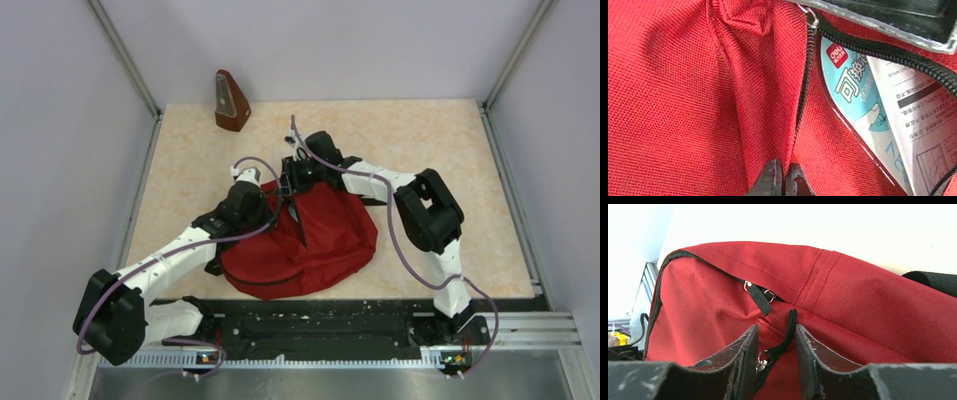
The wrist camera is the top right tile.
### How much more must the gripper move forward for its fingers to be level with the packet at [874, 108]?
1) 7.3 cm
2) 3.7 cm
2

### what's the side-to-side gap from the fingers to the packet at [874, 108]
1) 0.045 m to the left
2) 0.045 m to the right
2

